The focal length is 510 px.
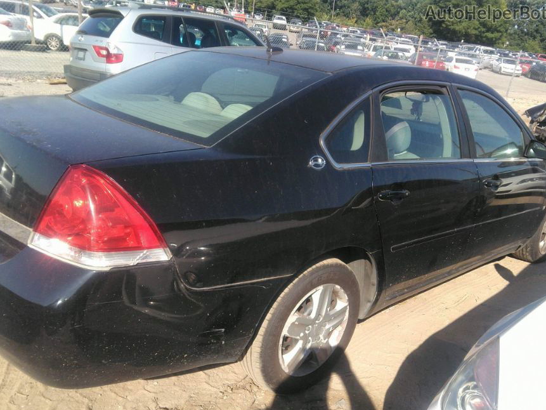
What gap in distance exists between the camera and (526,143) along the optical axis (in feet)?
13.2

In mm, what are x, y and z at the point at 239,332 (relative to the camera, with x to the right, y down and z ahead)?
(-149, 564, 2231)

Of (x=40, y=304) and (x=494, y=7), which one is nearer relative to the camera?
(x=40, y=304)

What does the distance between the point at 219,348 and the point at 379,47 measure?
79.1 ft

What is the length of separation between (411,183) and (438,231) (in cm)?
47

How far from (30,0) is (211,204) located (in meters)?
14.3

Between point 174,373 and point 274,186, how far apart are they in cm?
95

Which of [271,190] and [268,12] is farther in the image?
[268,12]

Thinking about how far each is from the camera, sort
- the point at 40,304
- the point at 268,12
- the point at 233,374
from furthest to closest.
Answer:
the point at 268,12 → the point at 233,374 → the point at 40,304

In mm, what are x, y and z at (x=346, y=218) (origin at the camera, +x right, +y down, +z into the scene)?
(363, 64, 2485)

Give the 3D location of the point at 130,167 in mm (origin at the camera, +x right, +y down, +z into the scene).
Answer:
(-535, -139, 1924)

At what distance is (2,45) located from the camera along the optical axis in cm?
1645

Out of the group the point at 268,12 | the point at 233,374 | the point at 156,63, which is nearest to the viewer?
the point at 233,374

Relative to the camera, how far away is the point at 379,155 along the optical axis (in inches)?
107

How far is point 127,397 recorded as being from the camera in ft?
8.32

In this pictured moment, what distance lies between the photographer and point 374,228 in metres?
2.65

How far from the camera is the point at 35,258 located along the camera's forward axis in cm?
187

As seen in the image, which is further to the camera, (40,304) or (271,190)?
(271,190)

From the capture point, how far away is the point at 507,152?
146 inches

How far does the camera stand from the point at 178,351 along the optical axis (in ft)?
6.88

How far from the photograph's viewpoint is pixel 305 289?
241 cm

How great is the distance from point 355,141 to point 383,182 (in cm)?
27

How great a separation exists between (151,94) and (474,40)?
76109 millimetres
